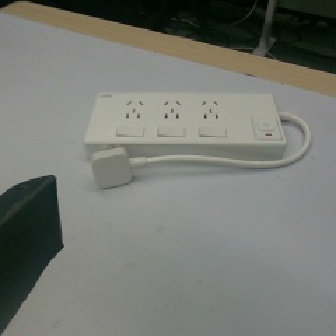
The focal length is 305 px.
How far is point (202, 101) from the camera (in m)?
0.36
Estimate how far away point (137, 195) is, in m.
0.30
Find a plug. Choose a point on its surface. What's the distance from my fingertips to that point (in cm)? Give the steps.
Where the fingertips would meet: at (195, 191), depth ≈ 11.2 cm
Plug: at (111, 165), depth ≈ 29.4 cm
Forward = object depth - fingertip depth = 29.4 - 11.2 = 18.2 cm
Right of the fingertips ≈ -6.7 cm
Down from the fingertips ≈ -1.1 cm
Distance = √(forward² + right² + down²) = √(18.2² + (-6.7)² + (-1.1)²) = 19.4 cm
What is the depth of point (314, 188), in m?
0.30
